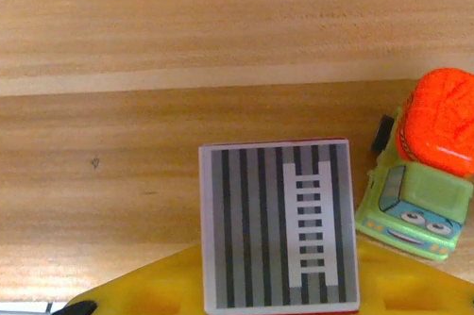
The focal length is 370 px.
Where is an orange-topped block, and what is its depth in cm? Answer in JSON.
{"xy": [452, 123], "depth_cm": 9.8}
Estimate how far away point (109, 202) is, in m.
0.133
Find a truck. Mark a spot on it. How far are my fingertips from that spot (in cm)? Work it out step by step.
Where the fingertips would meet: pixel (280, 262), depth ≈ 9.3 cm
Truck: pixel (441, 139), depth ≈ 9.7 cm
Ahead = object depth - fingertip depth = 9.7 - 9.3 = 0.4 cm
Right of the fingertips ≈ 4.2 cm
Down from the fingertips ≈ -3.1 cm
Distance = √(ahead² + right² + down²) = √(0.4² + 4.2² + (-3.1)²) = 5.2 cm
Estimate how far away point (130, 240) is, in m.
0.126
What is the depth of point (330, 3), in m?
0.164
